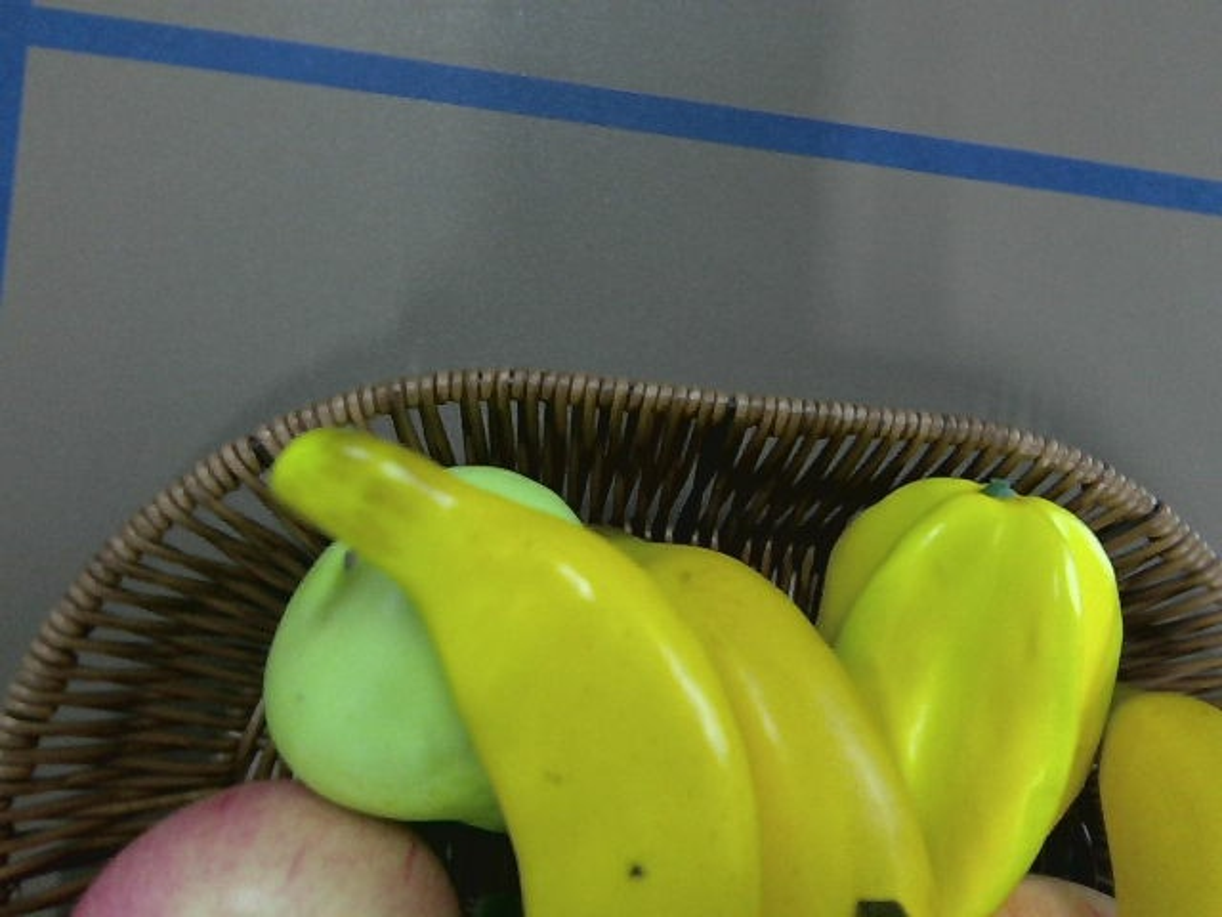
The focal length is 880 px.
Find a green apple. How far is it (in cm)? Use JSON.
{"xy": [367, 726], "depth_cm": 16.3}
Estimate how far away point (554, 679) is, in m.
0.13
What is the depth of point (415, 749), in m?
0.16
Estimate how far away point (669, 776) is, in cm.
12.7
